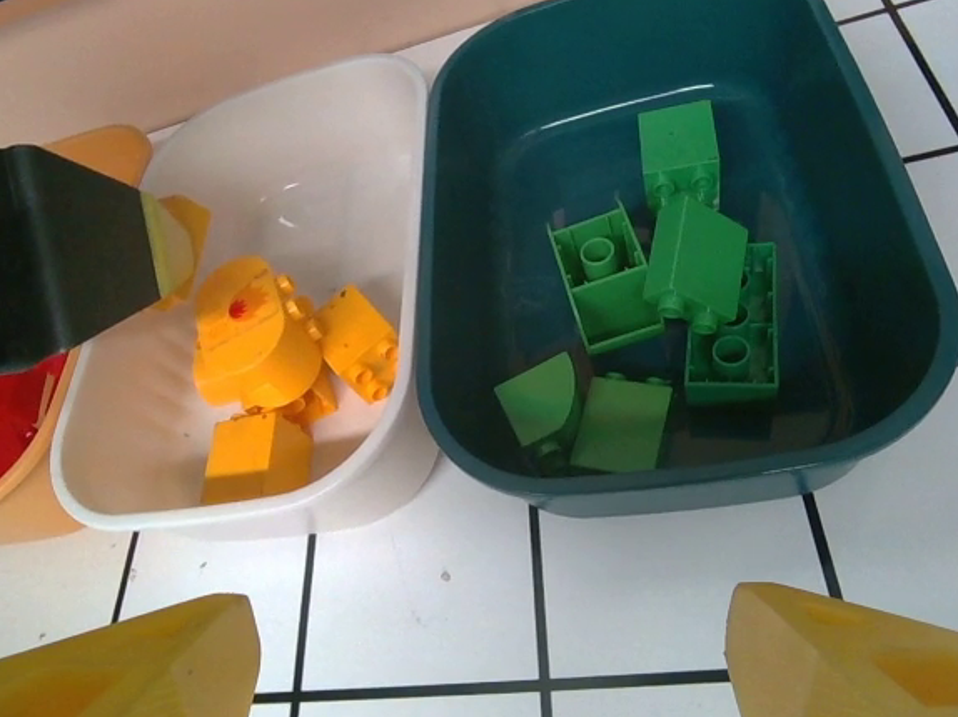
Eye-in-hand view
The orange bin at pixel (19,509) would vanish from the frame earliest under a pan in which direction, left or right?
Answer:
right
If the picture stays fixed, which way must the frame move to put the orange bin at pixel (19,509) in the centre, left or right?
Answer:
left
If a plan requires the green lego at pixel (601,262) to be left of the gripper in the camera view, is that requirement met?
Answer:
no
